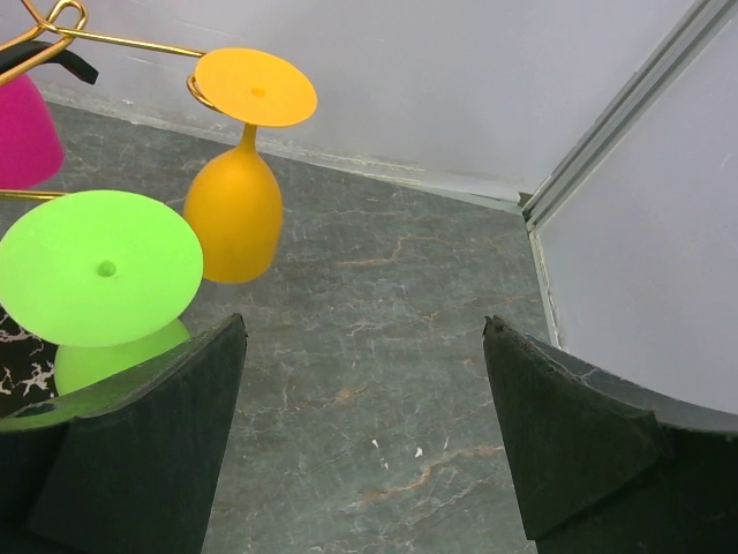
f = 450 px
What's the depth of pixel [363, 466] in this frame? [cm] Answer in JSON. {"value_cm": 44.0}
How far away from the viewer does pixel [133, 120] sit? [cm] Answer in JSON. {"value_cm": 59.7}
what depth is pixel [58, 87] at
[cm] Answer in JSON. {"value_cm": 56.8}
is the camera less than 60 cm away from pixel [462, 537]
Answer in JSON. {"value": true}
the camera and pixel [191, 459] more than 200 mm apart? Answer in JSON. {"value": false}
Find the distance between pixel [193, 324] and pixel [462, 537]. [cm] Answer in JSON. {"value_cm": 34.2}
